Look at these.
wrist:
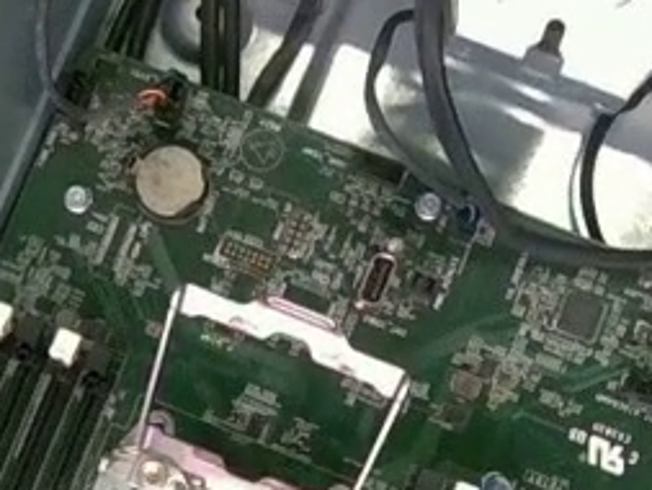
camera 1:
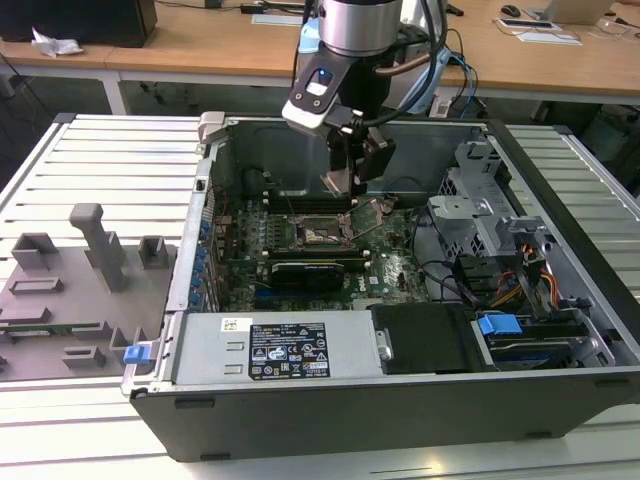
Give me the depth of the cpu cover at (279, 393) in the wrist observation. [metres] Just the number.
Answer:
0.29
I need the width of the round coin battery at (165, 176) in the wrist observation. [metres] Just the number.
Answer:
0.02
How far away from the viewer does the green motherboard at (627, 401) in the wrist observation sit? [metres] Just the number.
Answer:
0.29
